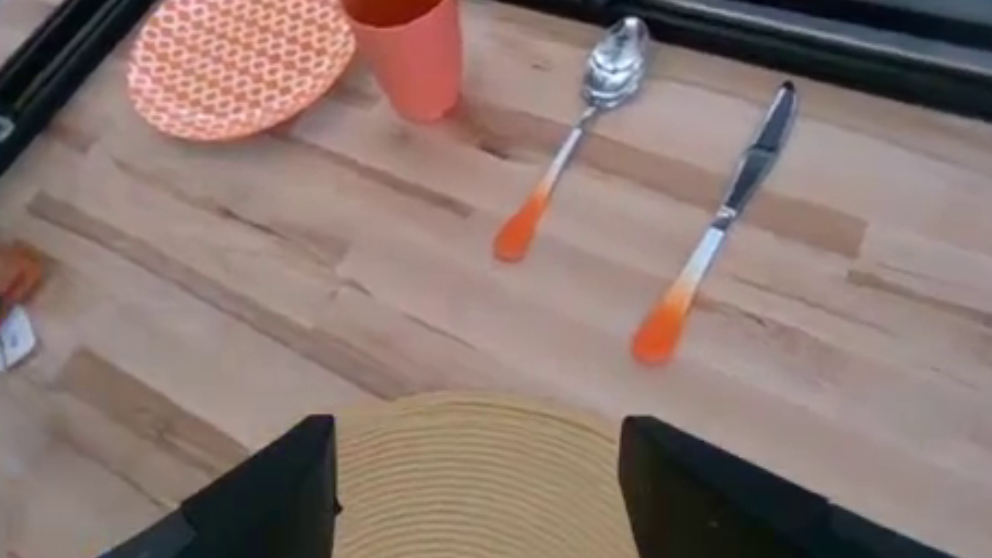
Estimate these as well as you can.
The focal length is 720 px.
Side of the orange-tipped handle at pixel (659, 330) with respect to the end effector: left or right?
Right
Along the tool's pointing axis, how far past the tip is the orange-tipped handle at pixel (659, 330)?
12.2 inches
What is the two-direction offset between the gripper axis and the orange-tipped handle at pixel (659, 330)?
Right: 5.2 inches and down: 3.8 inches
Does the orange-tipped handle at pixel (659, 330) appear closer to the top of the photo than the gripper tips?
Yes
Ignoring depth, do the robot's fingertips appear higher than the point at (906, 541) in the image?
Yes
